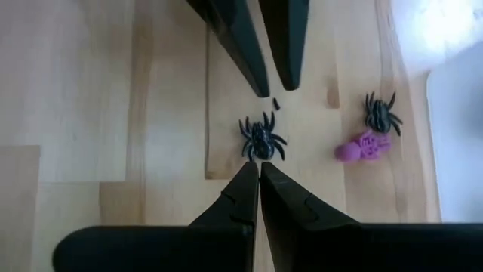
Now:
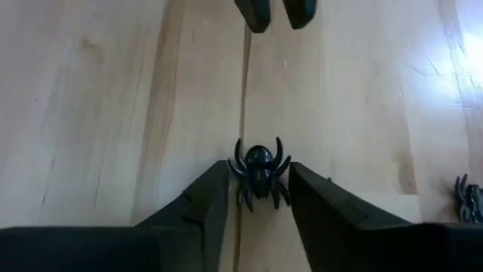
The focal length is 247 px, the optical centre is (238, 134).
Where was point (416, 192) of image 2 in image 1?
[339, 106]
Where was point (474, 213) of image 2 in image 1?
[378, 120]
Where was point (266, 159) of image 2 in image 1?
moved
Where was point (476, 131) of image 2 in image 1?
[387, 64]
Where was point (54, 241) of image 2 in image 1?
on the gripper
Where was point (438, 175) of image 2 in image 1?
[356, 95]
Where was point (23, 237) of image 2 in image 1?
on the gripper
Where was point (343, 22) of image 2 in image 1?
out of view
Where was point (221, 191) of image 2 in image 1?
on the gripper
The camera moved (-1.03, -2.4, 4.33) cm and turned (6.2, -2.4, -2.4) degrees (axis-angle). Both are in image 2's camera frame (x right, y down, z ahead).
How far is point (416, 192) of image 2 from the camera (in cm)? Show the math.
Match in image 1: (339, 106)
Lens distortion: small
Without the rotation = (339, 106) rotated by (-6.2, 2.4, 2.4) degrees = (351, 137)
Shift in x = 351 − 416 = -65 px
Pixels from centre = 351 − 238 = 113 px
Depth = (focal length × move right − pixels from centre × move ahead) ÷ shift = (247 × (-1.03) − 113 × 4.33) ÷ (-65) = (-254.41 − 489.29) ÷ (-65) = -743.7 ÷ (-65) = 11.4 cm
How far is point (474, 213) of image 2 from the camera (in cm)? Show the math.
Match in image 1: (378, 120)
Lens distortion: small
Without the rotation = (378, 120) rotated by (-6.2, 2.4, 2.4) degrees = (392, 153)
Shift in x = 392 − 474 = -82 px
Pixels from centre = 392 − 238 = 154 px
Depth = (focal length × move right − pixels from centre × move ahead) ÷ shift = (247 × (-1.03) − 154 × 4.33) ÷ (-82) = (-254.41 − 666.82) ÷ (-82) = -921.23 ÷ (-82) = 11.2 cm
